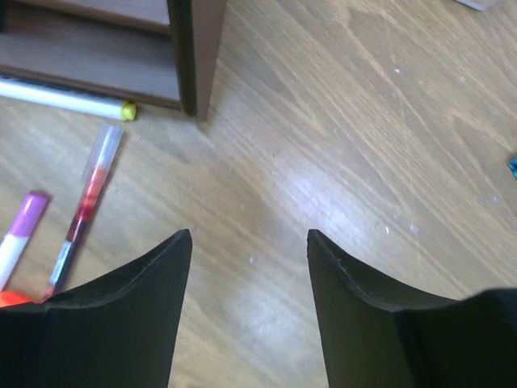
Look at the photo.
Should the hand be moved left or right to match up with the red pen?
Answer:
The answer is left.
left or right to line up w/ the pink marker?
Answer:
For the pink marker, it's left.
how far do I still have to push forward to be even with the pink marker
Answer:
Something like 3.0cm.
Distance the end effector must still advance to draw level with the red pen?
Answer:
The red pen is 7.9cm ahead.
